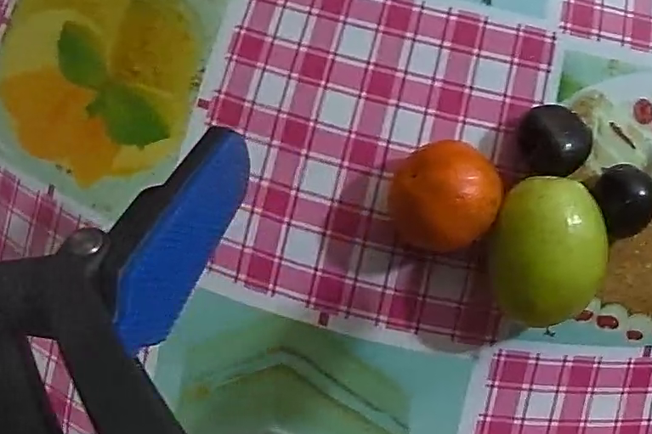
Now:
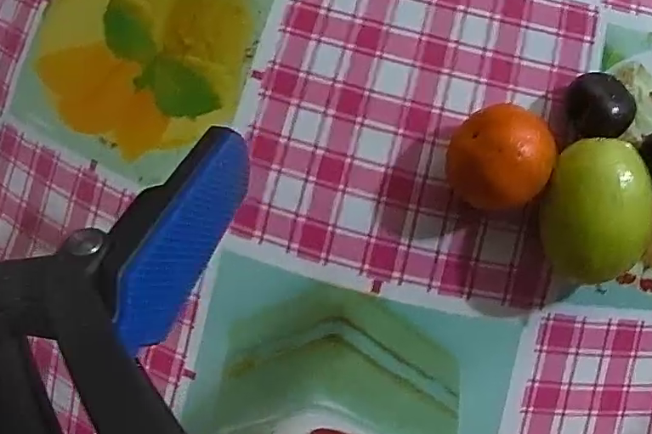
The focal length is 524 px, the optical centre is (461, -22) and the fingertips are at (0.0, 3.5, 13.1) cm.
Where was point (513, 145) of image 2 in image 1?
[453, 187]
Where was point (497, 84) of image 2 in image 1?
[446, 116]
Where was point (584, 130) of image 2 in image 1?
[535, 165]
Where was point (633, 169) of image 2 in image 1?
[582, 211]
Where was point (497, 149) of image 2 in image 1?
[435, 191]
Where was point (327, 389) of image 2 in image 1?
[277, 417]
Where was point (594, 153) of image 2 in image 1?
[541, 194]
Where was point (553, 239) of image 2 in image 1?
[501, 279]
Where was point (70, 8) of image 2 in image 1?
[27, 32]
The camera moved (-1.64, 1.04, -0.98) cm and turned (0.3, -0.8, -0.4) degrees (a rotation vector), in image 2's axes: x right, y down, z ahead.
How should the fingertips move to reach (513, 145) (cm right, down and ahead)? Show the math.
Same point in image 1: (453, 187)
Lens distortion: small
With the camera's turn undone = (453, 187) rotated by (-0.3, 0.8, 0.4) degrees = (459, 190)
Shift in x = 459 - 513 = -54 px
Pixels from centre = 459 - 461 = -2 px
Depth = (focal length * move right - pixels from centre * move ahead) / shift = (524 * (-1.64) - (-2) * (-0.98)) / (-54) = (-859.36 - 1.96) / (-54) = -861.32 / (-54) = 16.0 cm
Right of the camera ~ 1.7 cm
Down from the camera ~ 5.3 cm
From the fingertips = (right, down, depth) - fingertips = (1.7, 5.3, 16.0) - (0.0, 3.5, 13.1) = (1.7, 1.8, 2.9) cm
Between the fingers? no
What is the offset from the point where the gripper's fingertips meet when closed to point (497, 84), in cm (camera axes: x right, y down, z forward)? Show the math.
Same point in image 1: (446, 116)
Lens distortion: small
With the camera's turn undone = (446, 116) rotated by (-0.3, 0.8, 0.4) degrees = (452, 119)
Shift in x = 452 - 497 = -45 px
Pixels from centre = 452 - 461 = -9 px
Depth = (focal length * move right - pixels from centre * move ahead) / shift = (524 * (-1.64) - (-9) * (-0.98)) / (-45) = (-859.36 - 8.82) / (-45) = -868.18 / (-45) = 19.3 cm
Right of the camera = (x - centre x) * depth / focal length = (497 - 461) * 19.3 / 524 = 1.3 cm
Down from the camera = (y - centre y) * depth / focal length = (84 - (-22)) * 19.3 / 524 = 3.9 cm
From the fingertips = (right, down, depth) - fingertips = (1.3, 3.9, 19.3) - (0.0, 3.5, 13.1) = (1.3, 0.4, 6.2) cm
Between the fingers? no
